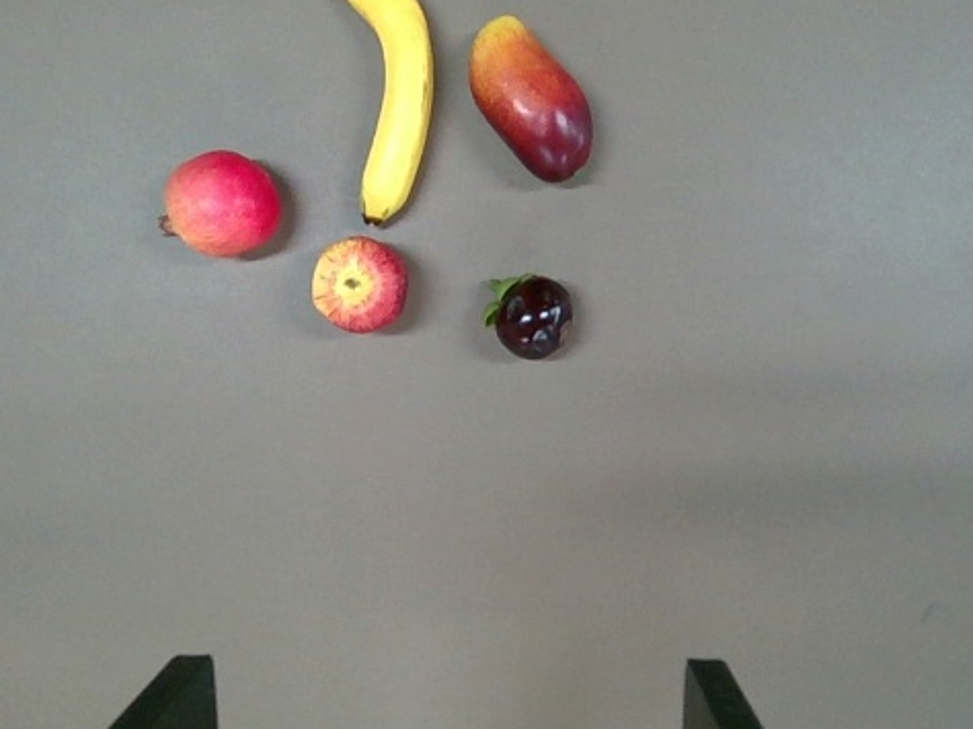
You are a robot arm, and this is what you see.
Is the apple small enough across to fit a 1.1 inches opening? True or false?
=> false
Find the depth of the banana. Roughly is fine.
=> 22 inches
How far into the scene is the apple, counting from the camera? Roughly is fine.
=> 22 inches
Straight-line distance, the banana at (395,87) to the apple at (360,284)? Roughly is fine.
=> 6 inches
